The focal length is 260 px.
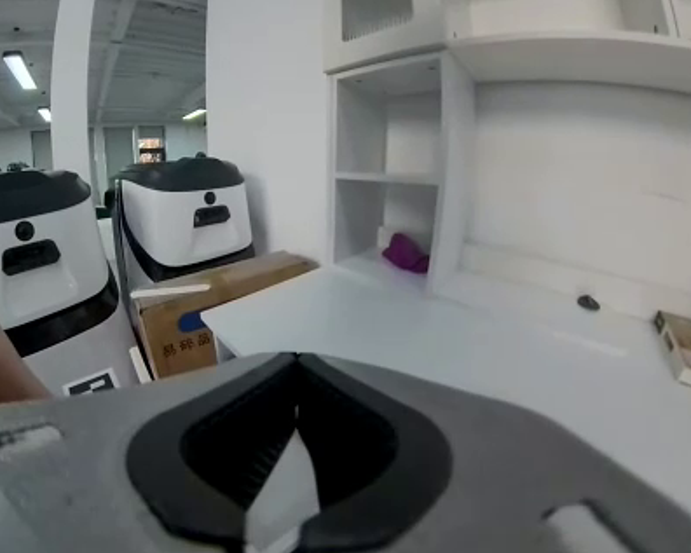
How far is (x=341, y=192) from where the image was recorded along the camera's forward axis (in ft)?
2.094

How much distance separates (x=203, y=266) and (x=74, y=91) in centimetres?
127.2

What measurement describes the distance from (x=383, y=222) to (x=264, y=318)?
0.517 metres

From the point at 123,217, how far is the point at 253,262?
583 millimetres

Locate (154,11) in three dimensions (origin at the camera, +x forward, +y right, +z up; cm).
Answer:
(116.1, -160.0, 224.1)

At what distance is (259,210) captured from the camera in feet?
4.094

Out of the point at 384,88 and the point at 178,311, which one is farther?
the point at 178,311

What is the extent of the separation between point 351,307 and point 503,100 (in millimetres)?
601

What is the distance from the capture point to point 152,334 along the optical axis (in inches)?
24.37

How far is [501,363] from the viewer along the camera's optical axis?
0.393 m

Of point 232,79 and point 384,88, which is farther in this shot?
point 232,79

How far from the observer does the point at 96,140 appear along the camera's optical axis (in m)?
3.682

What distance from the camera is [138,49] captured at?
5.417 feet

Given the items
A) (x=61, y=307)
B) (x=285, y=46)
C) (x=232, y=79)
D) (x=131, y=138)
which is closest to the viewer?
(x=61, y=307)

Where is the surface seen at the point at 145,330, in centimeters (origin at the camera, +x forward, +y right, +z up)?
(60.0, -52.8, -17.2)

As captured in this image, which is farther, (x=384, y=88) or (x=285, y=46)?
(x=285, y=46)

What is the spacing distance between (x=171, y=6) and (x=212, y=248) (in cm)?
233.4

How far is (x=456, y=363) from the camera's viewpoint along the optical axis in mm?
399

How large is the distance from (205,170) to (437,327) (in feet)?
3.083

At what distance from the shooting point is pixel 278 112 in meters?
0.947

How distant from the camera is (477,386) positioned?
14.04 inches

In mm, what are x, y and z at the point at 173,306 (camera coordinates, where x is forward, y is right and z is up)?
(642, -466, -100)

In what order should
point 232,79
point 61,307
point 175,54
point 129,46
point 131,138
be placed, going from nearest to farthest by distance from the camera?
point 61,307, point 232,79, point 129,46, point 175,54, point 131,138
